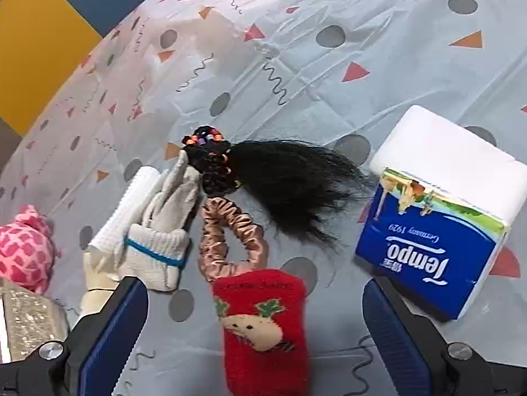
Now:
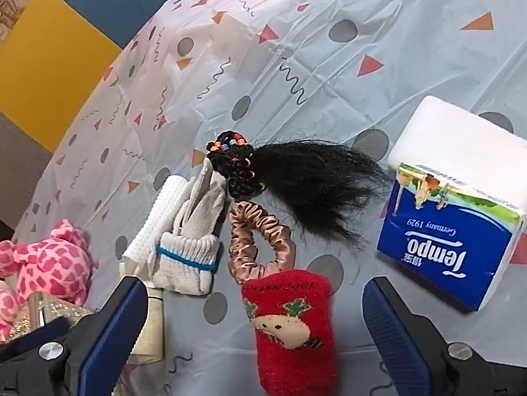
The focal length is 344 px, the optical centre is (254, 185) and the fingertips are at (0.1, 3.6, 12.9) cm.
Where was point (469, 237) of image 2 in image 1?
[452, 245]
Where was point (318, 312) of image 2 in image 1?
[292, 314]
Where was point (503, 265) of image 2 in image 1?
[484, 275]
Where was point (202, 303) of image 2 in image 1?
[168, 299]
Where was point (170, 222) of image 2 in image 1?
[140, 213]
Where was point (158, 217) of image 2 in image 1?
[128, 208]
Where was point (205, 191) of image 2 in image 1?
[177, 185]
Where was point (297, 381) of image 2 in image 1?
[266, 384]
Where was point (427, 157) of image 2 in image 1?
[412, 164]
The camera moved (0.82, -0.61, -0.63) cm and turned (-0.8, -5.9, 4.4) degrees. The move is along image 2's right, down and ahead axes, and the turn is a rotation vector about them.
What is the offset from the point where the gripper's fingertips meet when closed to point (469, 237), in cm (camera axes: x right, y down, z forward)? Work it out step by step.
In image 1: (452, 245)
Lens distortion: too large to triangulate
Depth ~ 13.6 cm
Right of the camera ~ 10.0 cm
Down from the camera ~ 2.4 cm
From the fingertips = (right, down, depth) - fingertips = (10.0, 2.4, 13.6) - (0.1, 3.6, 12.9) = (9.9, -1.2, 0.7) cm
If I closed now, would that point be between the fingertips? no
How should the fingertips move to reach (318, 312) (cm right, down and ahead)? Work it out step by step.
In image 1: (292, 314)
Lens distortion: too large to triangulate
Depth ~ 18.6 cm
Right of the camera ~ 3.7 cm
Down from the camera ~ 7.3 cm
From the fingertips = (right, down, depth) - fingertips = (3.7, 7.3, 18.6) - (0.1, 3.6, 12.9) = (3.6, 3.7, 5.7) cm
If I closed now, would that point be between the fingertips? no
